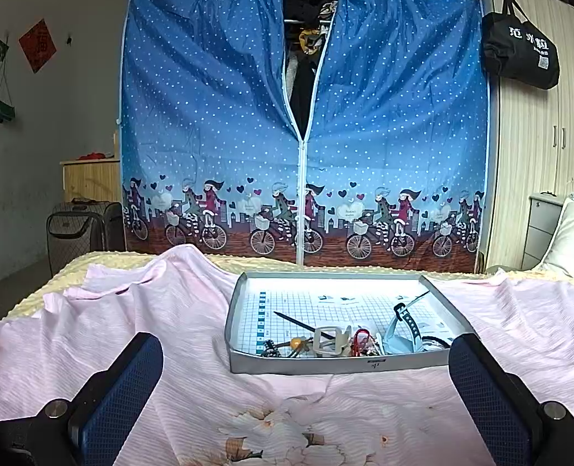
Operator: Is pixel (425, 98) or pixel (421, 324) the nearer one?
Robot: Pixel (421, 324).
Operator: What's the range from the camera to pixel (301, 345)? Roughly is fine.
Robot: Approx. 42 centimeters.
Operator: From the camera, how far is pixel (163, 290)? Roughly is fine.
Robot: Approx. 53 centimeters.
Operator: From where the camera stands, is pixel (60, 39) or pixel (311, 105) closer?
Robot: Pixel (311, 105).
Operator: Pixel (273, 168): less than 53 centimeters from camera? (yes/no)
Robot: No.
